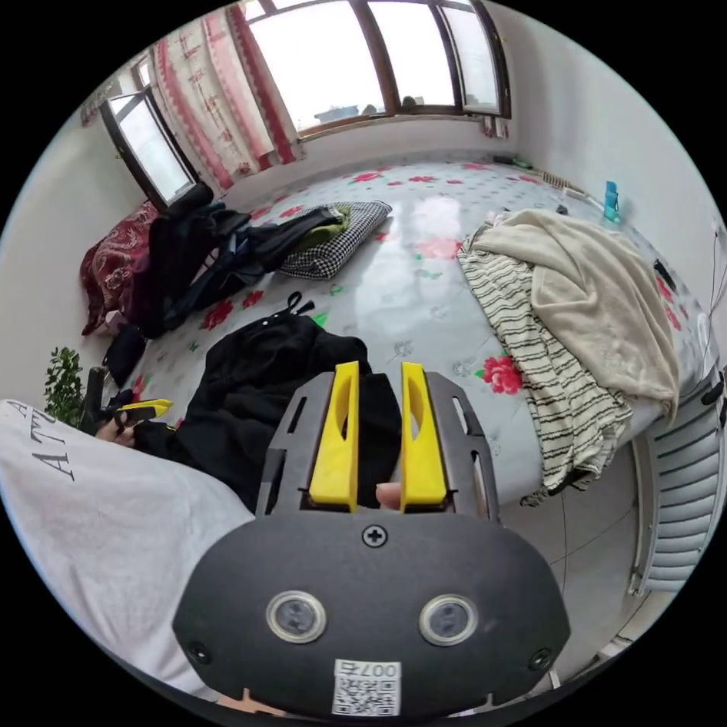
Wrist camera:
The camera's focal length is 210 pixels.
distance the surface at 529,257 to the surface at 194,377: 128.3 cm
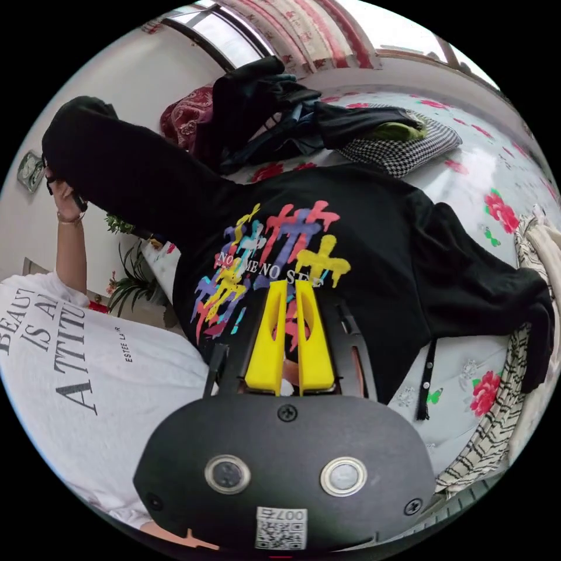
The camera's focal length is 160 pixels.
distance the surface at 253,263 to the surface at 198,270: 25.9 cm
